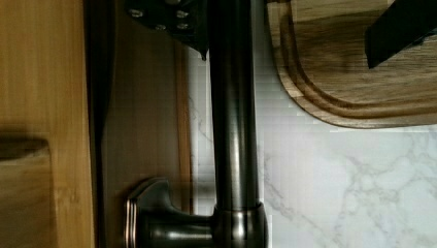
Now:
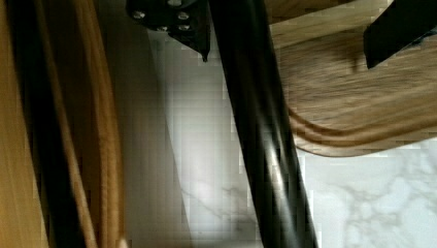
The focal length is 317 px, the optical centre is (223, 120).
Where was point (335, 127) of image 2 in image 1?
[346, 99]
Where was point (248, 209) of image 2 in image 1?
[259, 163]
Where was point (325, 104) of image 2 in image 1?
[340, 78]
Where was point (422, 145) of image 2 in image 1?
[430, 129]
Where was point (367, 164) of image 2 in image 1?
[375, 141]
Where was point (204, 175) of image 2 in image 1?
hidden
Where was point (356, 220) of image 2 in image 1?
[355, 190]
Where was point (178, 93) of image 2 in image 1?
hidden
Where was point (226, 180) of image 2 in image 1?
hidden
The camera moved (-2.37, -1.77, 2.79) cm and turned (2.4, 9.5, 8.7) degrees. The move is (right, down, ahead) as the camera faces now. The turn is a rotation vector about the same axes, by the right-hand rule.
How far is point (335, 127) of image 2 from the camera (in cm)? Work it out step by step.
Match in image 1: (346, 99)
Lens distortion: small
With the camera's turn undone = (346, 99) rotated by (-2.4, -9.5, -8.7) degrees = (285, 99)
Parallax in x = 285 − 335 = -50 px
Pixels from centre = 285 − 223 = 62 px
Depth = (focal length × move right − pixels from centre × move ahead) / parallax = (317 × (-2.37) − 62 × 2.79) / (-50) = (-751.29 − 172.98) / (-50) = -924.27 / (-50) = 18.5 cm
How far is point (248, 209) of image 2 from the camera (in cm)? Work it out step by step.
Match in image 1: (259, 163)
Lens distortion: small
With the camera's turn undone = (259, 163) rotated by (-2.4, -9.5, -8.7) degrees = (214, 174)
Parallax in y = 174 − 209 = -35 px
Pixels from centre = 174 − 120 = 54 px
Depth = (focal length × move down − pixels from centre × move ahead) / parallax = (317 × (-1.77) − 54 × 2.79) / (-35) = (-561.09 − 150.66) / (-35) = -711.75 / (-35) = 20.3 cm
